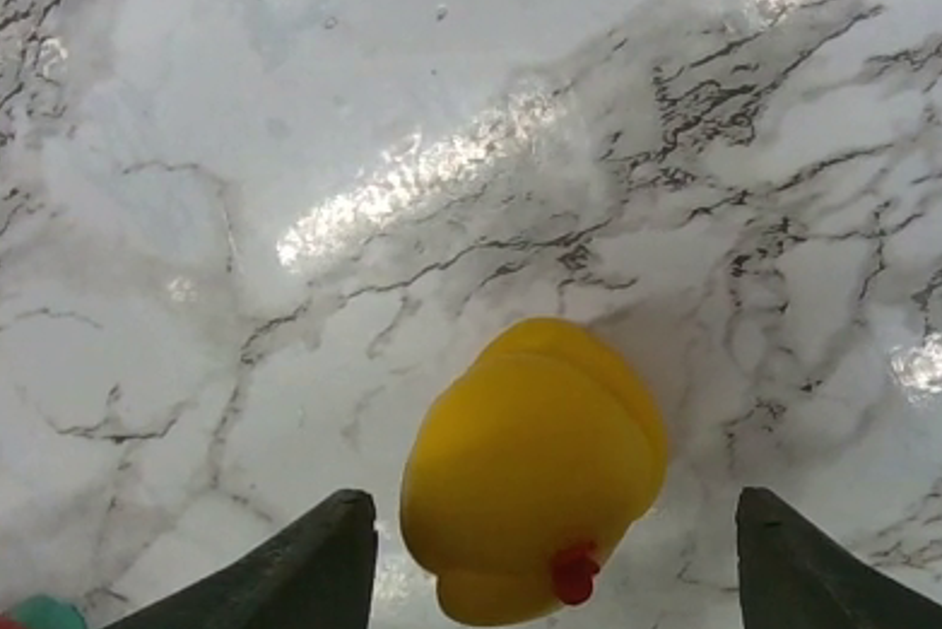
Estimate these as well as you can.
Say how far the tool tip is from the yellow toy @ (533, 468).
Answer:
Around 1.8 cm
